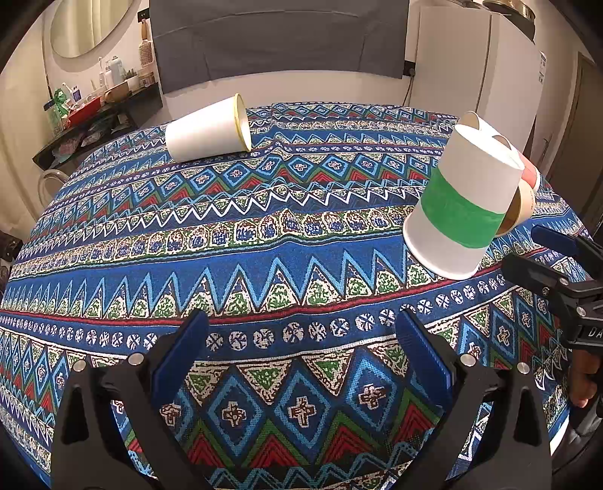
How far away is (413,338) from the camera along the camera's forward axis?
8.8 centimetres

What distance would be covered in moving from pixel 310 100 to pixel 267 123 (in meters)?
0.791

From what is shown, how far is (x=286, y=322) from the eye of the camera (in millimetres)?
126

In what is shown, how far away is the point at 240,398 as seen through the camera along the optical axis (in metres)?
0.097

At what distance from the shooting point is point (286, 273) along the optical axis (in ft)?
0.482

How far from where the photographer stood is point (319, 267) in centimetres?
15.1

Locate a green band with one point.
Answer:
(462, 202)

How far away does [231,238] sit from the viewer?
166 millimetres

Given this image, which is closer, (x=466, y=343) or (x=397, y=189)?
(x=466, y=343)

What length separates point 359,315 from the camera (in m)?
0.128

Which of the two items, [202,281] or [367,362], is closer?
[367,362]

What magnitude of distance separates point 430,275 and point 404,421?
9.9 cm

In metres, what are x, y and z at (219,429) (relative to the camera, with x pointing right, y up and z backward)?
(-0.041, -0.092, -0.084)

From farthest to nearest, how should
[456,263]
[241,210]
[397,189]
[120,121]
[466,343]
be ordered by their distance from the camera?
[120,121]
[397,189]
[241,210]
[456,263]
[466,343]

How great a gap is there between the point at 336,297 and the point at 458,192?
0.318ft

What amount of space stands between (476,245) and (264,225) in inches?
6.07

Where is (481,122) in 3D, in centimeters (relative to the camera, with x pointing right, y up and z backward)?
(28.7, 19.7, -24.6)

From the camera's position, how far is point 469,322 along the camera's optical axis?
4.69 inches
